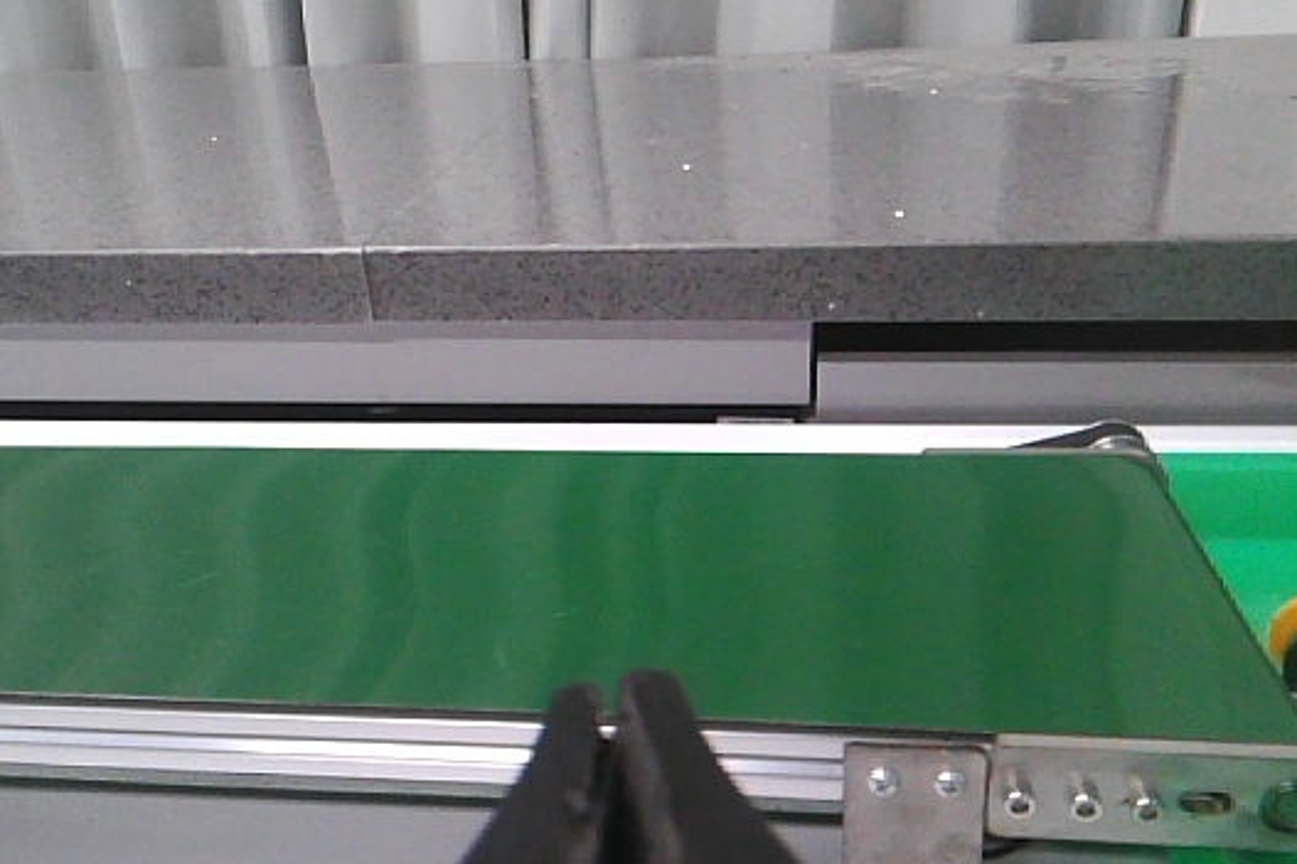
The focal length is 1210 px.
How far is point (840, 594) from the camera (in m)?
0.351
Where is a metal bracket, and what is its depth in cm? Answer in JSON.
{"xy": [914, 796], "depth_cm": 29.8}
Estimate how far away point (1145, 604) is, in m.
0.340
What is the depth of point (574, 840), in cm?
8.4
